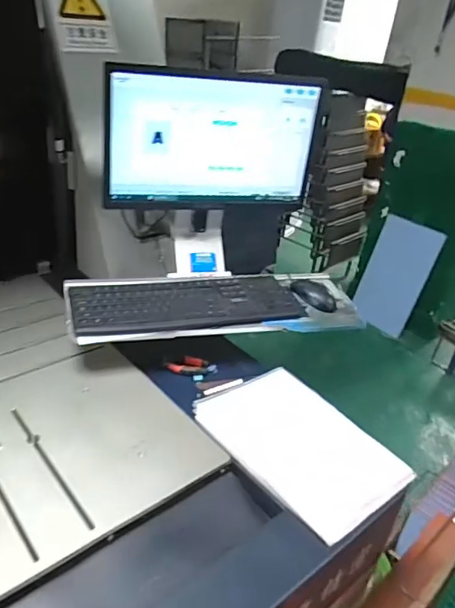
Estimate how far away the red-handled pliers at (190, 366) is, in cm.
99.8
